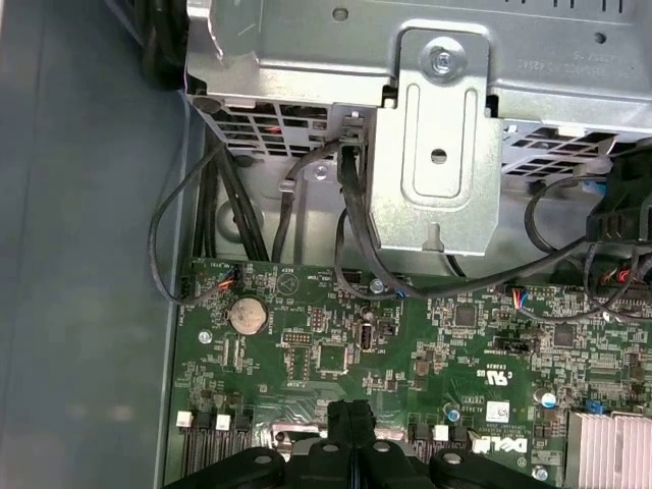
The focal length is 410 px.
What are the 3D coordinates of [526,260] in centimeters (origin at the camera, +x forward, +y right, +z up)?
(24.5, 12.3, -0.7)

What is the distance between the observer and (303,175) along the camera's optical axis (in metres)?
0.245

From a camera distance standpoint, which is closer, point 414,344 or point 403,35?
point 403,35

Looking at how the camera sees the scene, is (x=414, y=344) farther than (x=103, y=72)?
Yes

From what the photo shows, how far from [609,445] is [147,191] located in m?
0.275

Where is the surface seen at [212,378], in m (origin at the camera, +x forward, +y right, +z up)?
(0.227, -0.063, -0.073)

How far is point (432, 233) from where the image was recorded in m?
0.150

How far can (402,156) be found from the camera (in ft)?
0.493

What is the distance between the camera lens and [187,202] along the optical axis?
23.3 cm

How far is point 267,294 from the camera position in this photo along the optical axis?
0.229m

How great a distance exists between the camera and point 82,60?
126mm

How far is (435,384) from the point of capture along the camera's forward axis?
22.9 centimetres

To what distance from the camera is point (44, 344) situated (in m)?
0.117

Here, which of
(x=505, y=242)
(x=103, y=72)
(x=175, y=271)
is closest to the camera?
(x=103, y=72)

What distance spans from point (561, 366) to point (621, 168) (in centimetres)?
11.5

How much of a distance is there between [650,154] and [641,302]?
4.11 inches
